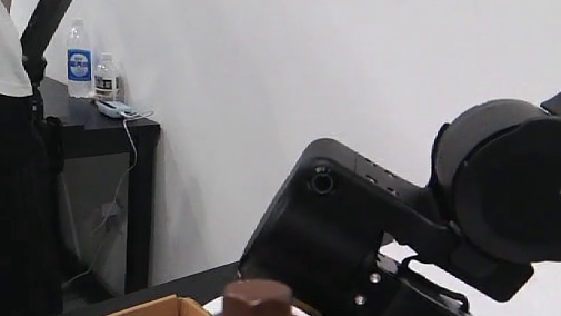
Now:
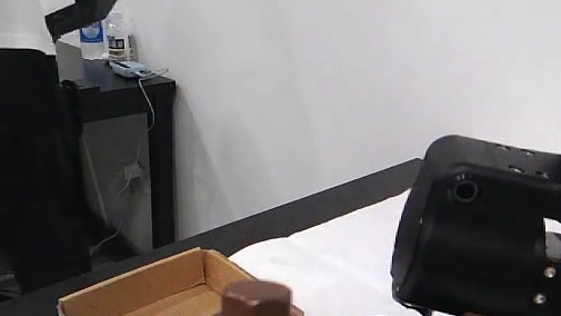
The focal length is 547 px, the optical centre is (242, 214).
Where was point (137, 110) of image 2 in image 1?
[120, 150]
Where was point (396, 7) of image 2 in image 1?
[376, 71]
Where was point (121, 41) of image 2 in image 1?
[109, 82]
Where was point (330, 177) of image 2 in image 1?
hidden
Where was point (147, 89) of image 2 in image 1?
[131, 130]
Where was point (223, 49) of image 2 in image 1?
[209, 97]
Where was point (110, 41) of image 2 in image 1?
[98, 81]
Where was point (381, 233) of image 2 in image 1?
hidden
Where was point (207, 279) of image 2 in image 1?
out of view
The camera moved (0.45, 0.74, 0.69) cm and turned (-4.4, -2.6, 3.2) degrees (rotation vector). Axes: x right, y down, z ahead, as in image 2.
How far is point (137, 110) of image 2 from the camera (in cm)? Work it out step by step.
Same point in image 1: (120, 150)
Lens distortion: small
With the camera's turn undone = (120, 150) rotated by (4.4, 2.6, -3.2) degrees = (140, 114)
Parallax in y = 114 − 110 = 4 px, too small to triangulate
Depth by eye ≈ 149.0 cm
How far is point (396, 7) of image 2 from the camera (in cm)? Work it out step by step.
Same point in image 1: (376, 71)
Lens distortion: small
With the camera's turn undone = (376, 71) rotated by (4.4, 2.6, -3.2) degrees = (396, 15)
Parallax in y = 15 − 7 = 8 px, too small to triangulate
Depth by eye ≈ 82.6 cm
